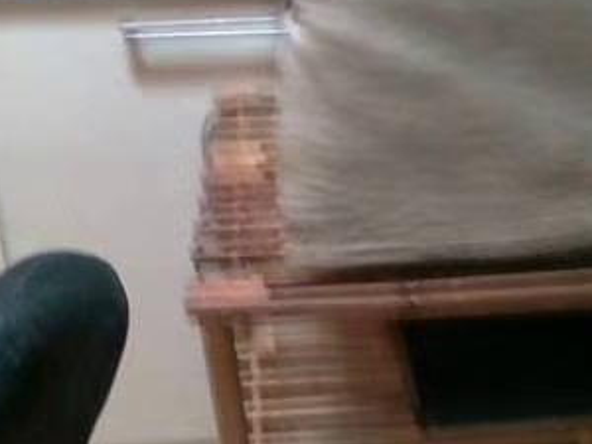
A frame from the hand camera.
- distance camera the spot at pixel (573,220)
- I'd say 485 mm.
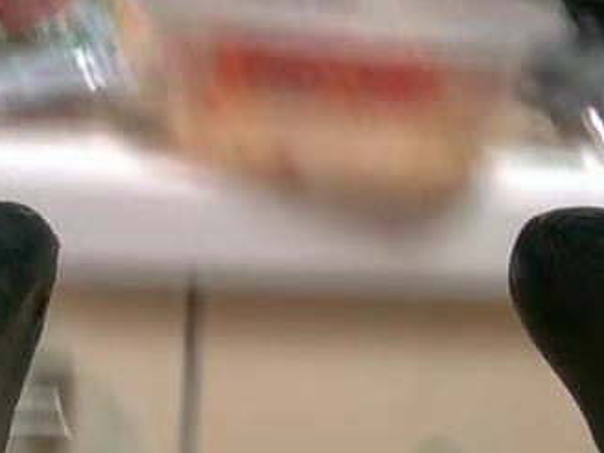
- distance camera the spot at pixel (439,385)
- I'd say 295 mm.
